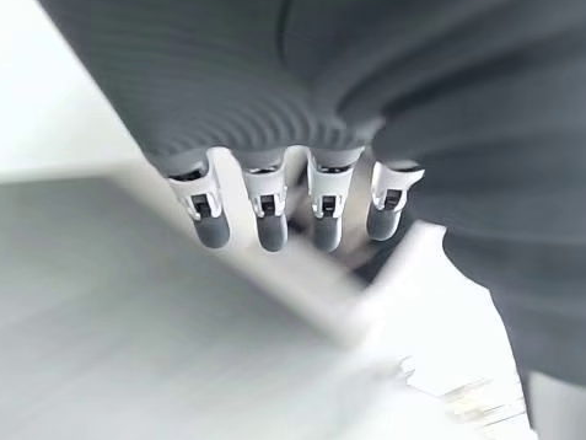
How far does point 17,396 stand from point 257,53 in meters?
0.959

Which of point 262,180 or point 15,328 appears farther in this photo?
point 15,328

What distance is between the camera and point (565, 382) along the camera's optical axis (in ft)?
0.219

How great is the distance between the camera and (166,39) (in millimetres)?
68

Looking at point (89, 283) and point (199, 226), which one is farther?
point (89, 283)

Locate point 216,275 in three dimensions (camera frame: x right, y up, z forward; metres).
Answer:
(-0.245, -0.184, 1.263)

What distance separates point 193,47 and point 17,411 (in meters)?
0.941

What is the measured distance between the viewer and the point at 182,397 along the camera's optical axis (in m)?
0.903

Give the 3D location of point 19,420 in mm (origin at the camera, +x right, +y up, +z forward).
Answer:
(-516, -382, 742)

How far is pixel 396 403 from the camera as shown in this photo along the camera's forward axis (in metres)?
1.150

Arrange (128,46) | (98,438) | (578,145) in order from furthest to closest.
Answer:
(98,438)
(128,46)
(578,145)

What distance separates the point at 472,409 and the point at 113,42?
1.563 meters

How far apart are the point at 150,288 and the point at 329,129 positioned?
1.128m

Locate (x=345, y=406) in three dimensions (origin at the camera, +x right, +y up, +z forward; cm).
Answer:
(15.3, -54.9, 106.6)

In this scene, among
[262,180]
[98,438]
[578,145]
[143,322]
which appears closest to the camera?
[578,145]

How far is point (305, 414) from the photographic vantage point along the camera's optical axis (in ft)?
3.254

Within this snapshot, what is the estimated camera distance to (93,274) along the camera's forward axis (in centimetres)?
107.7

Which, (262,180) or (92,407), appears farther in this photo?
(92,407)

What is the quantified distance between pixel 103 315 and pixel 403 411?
914mm

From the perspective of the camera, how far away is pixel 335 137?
0.089 meters

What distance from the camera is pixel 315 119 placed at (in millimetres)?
83

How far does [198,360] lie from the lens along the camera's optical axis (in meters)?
0.996

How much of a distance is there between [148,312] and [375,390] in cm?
71.9
